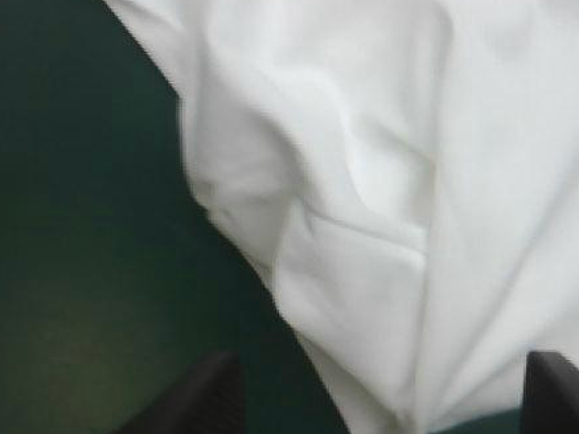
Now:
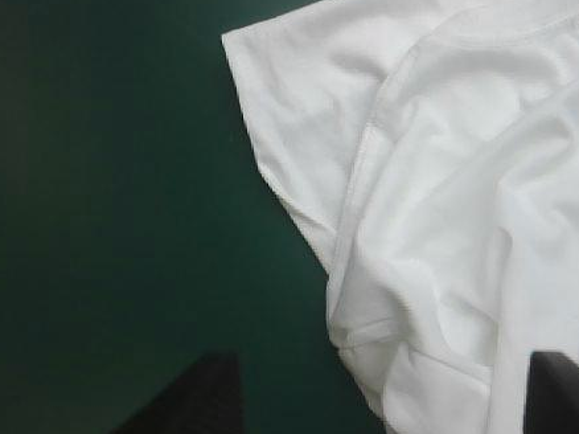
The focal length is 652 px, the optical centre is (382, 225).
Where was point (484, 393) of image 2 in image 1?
[417, 265]
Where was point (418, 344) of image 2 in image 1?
[318, 204]
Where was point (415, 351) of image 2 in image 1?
[315, 213]
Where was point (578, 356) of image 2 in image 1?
[544, 195]
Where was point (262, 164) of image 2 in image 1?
out of view
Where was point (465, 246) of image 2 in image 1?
[385, 44]
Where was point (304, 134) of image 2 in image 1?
out of view
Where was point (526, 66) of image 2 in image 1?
out of view
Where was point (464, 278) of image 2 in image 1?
[385, 94]
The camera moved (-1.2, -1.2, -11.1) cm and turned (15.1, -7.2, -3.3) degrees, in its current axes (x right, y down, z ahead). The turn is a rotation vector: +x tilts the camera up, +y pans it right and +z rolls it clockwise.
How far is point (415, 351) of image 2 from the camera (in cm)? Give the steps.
Same point in image 1: (315, 213)
Lens distortion: small
With the camera's turn undone = (315, 213) rotated by (-15.1, 7.2, 3.3) degrees = (393, 386)
Parallax in y = 386 - 351 = 35 px
Pixels from centre = 386 - 225 = 161 px
Depth = (focal length * move down - pixels from centre * move ahead) / parallax = (652 * (-1.2) - 161 * (-11.1)) / 35 = (-782.4 - (-1787.1)) / 35 = 1004.7 / 35 = 28.7 cm
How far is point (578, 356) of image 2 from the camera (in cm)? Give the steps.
Same point in image 1: (544, 195)
Lens distortion: small
With the camera's turn undone = (544, 195) rotated by (-15.1, 7.2, 3.3) degrees = (637, 384)
Parallax in x = 637 - 578 = 59 px
Pixels from centre = 637 - 382 = 255 px
Depth = (focal length * move right - pixels from centre * move ahead) / parallax = (652 * (-1.2) - 255 * (-11.1)) / 59 = (-782.4 - (-2830.5)) / 59 = 2048.1 / 59 = 34.7 cm
